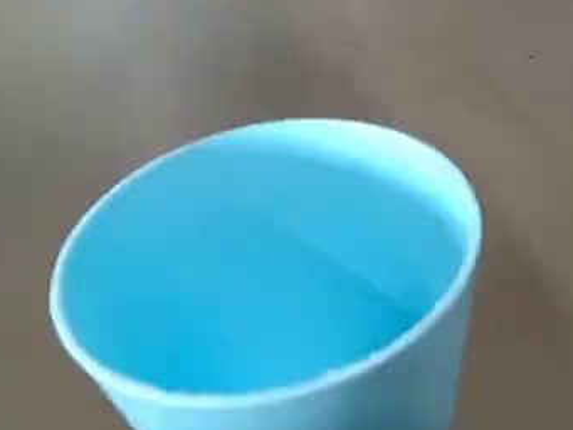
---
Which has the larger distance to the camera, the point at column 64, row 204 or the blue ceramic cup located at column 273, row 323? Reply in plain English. the point at column 64, row 204
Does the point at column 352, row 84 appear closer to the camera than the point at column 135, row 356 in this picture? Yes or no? no
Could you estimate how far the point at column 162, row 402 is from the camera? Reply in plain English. It's roughly 9.5 cm from the lens.
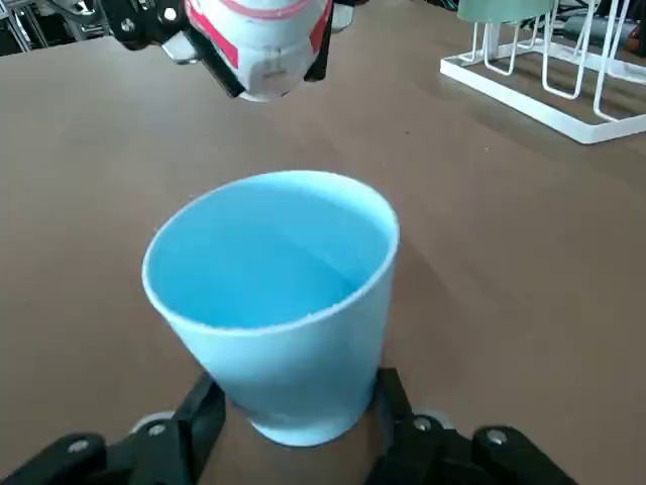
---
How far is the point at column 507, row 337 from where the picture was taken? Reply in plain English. About 17.7 cm from the camera.
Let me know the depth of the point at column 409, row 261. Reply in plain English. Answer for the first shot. That's 14.8 cm.
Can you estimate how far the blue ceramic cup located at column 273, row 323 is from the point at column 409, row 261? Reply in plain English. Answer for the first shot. 4.1 cm or so.
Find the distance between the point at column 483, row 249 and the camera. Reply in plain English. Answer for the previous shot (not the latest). Looks like 22.5 cm.
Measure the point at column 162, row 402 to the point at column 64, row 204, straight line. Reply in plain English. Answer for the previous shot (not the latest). Just about 22.3 cm.
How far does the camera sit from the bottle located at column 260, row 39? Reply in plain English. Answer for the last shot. Maybe 15.3 cm.
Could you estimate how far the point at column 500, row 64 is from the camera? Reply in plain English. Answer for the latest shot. Approximately 44.0 cm.
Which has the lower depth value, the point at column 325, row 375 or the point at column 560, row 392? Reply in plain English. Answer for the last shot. It's the point at column 325, row 375.
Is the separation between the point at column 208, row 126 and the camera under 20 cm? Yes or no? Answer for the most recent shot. no
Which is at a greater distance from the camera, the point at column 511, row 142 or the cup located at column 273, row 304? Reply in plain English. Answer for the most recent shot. It would be the point at column 511, row 142.
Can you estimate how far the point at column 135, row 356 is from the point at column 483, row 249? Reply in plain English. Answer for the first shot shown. It's about 13.5 cm.
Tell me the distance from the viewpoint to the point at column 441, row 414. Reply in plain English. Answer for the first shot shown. 12.0 cm.
